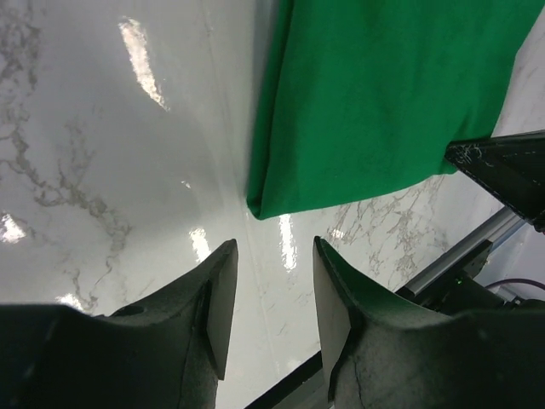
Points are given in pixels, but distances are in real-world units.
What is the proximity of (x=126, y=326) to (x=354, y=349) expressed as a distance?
0.047 meters

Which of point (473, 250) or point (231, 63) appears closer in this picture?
point (231, 63)

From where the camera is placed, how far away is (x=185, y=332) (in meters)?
0.066

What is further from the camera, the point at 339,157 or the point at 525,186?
the point at 525,186

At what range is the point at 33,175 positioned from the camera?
0.362 ft

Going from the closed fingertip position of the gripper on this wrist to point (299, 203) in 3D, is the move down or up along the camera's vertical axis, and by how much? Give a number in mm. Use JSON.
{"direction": "up", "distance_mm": 20}

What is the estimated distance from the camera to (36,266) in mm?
125

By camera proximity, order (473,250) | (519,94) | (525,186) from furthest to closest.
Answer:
(473,250) → (519,94) → (525,186)

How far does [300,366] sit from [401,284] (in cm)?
14.3

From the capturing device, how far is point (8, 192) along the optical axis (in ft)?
0.356

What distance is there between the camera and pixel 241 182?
16.5cm

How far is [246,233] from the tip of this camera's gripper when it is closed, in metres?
0.038

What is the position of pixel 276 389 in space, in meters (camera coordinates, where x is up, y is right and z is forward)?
(-0.176, -0.001, 0.317)

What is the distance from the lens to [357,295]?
0.280ft

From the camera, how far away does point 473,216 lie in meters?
0.406

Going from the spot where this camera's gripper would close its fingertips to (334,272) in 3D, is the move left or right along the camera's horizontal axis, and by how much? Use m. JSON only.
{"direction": "right", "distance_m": 0.019}

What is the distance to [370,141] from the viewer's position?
18.8 centimetres

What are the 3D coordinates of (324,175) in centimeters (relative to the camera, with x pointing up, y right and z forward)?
(1.6, 2.5, 17.8)

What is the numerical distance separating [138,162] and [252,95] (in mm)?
55

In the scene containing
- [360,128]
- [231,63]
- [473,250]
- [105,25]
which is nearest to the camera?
[105,25]

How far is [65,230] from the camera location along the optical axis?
4.93 inches

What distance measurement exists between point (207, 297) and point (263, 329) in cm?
17.1

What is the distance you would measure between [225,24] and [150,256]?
103 mm

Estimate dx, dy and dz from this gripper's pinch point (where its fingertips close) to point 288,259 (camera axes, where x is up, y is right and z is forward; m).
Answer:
(-0.017, 0.009, 0.070)

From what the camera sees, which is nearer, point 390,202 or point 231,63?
point 231,63

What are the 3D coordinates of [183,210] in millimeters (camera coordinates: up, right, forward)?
(-2, -43, 153)

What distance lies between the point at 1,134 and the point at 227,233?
0.102 m
